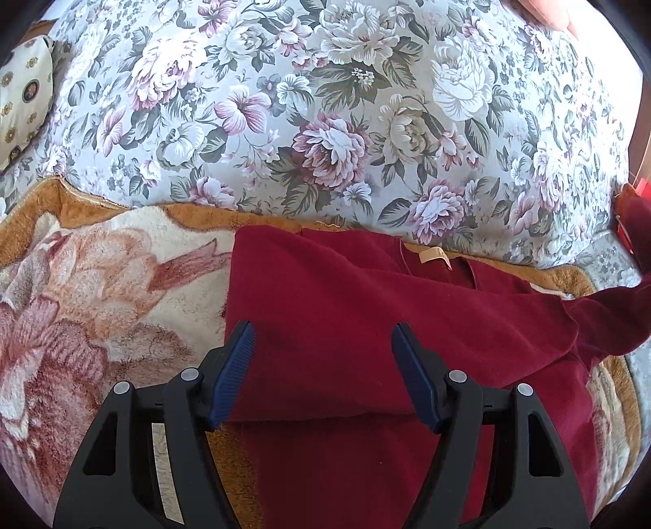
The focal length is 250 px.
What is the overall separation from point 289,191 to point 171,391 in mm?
245

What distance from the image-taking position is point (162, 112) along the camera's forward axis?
0.707ft

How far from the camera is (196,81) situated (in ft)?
0.69

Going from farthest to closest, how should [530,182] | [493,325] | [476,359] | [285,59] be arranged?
[530,182], [285,59], [493,325], [476,359]

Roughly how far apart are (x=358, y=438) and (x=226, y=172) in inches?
10.95

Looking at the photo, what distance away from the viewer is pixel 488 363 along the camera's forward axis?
153 millimetres

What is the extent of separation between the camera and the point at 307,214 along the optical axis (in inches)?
11.40

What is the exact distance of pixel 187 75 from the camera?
0.20 metres

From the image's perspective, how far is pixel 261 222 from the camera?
0.27 m

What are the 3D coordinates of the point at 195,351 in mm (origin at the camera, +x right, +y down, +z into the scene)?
(-87, 59, 150)

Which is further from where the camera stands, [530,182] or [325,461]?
[530,182]

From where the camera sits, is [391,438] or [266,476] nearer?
[266,476]

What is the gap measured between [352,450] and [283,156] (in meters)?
0.27

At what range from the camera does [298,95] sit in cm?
22.7

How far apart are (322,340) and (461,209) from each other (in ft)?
0.84

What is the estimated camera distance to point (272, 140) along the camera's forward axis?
24.3 cm

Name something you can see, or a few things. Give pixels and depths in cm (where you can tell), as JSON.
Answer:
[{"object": "fuzzy tan-edged blanket", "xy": [102, 293]}, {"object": "large floral cushion", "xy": [326, 122], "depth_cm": 23.9}, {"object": "dark red shirt", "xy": [366, 326], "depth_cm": 16.0}]

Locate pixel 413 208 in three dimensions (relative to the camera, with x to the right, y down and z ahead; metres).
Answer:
(0.111, -0.070, 0.285)
